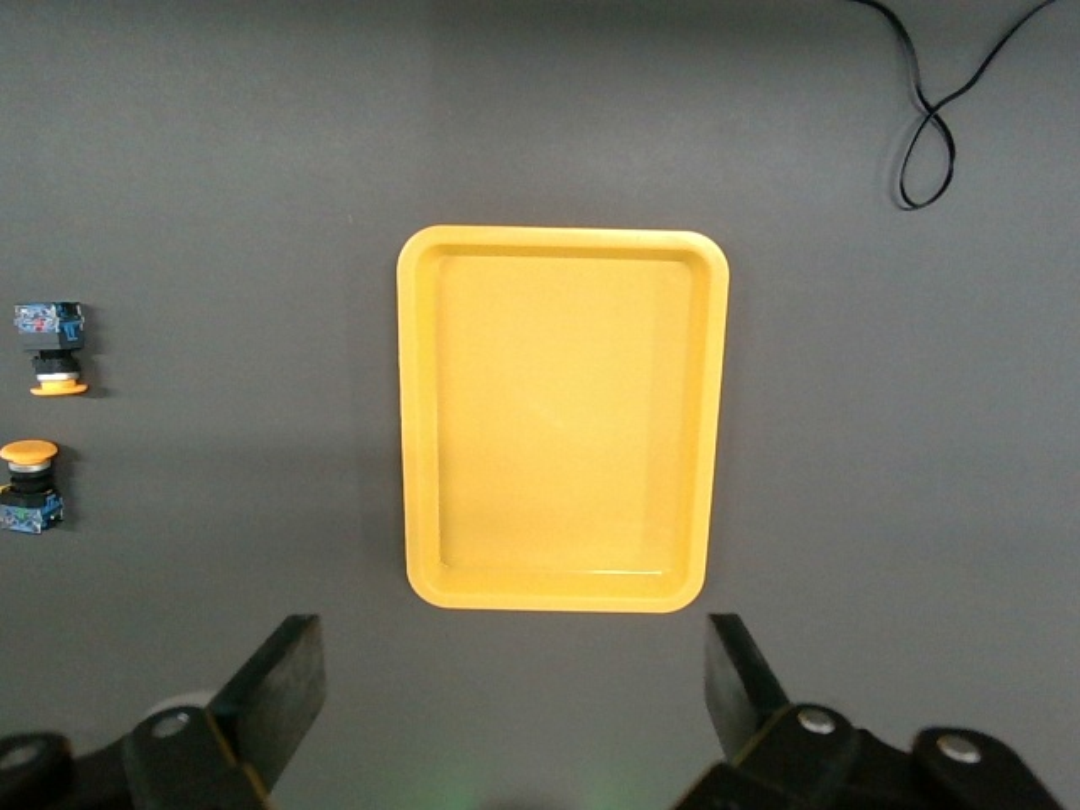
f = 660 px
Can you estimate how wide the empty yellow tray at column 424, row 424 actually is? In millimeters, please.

I'd estimate 265 mm.

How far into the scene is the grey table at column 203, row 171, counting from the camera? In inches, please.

About 21.0 in from the camera.

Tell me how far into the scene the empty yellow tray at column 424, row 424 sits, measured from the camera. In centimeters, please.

Roughly 55.7 cm.

